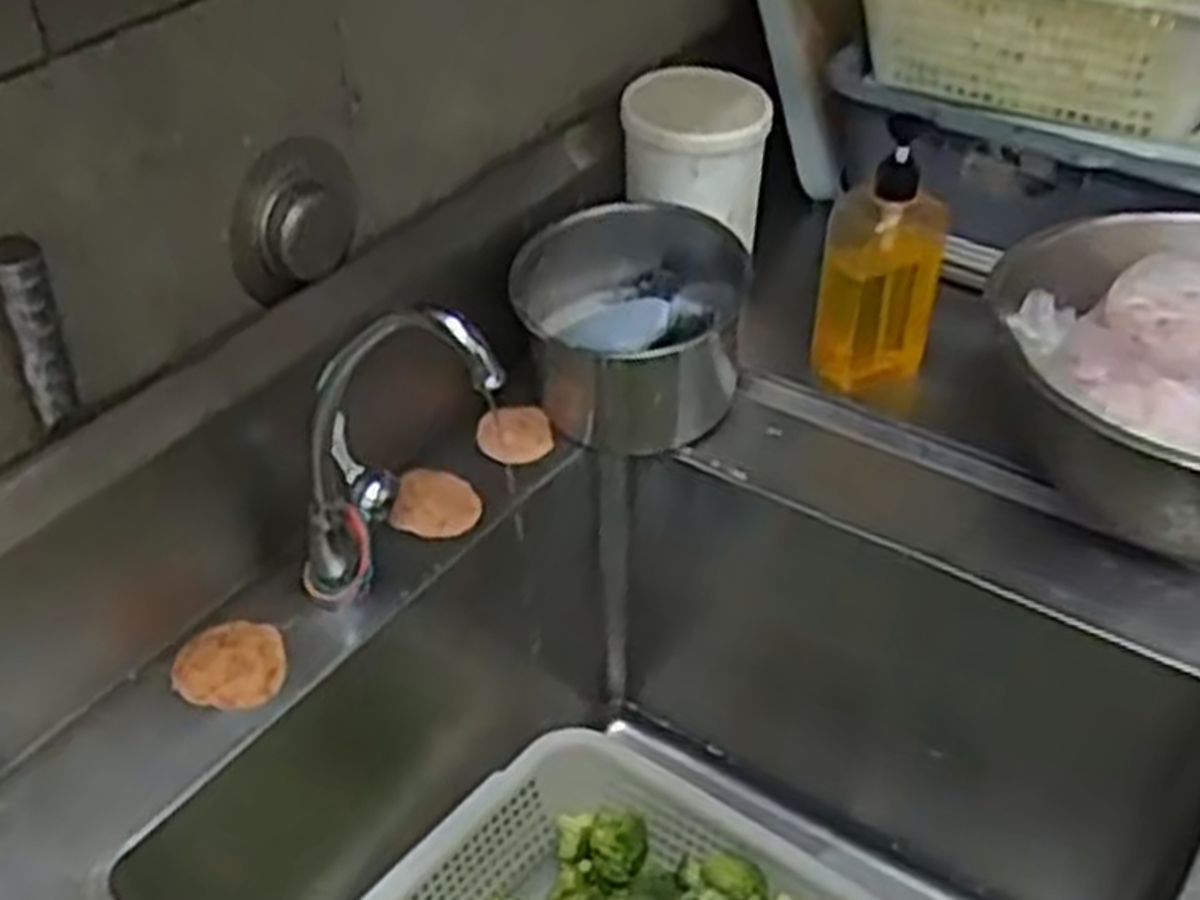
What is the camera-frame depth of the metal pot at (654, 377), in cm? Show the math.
Opposite edges: (627, 202), (627, 457)
True size across the line of sight ≈ 19.8 cm
Apparent size = 457 - 202 = 255 px
Focal length ≈ 1260 px
Distance = focal length × true size / apparent size = 1260 × 19.8 / 255 = 97.8 cm
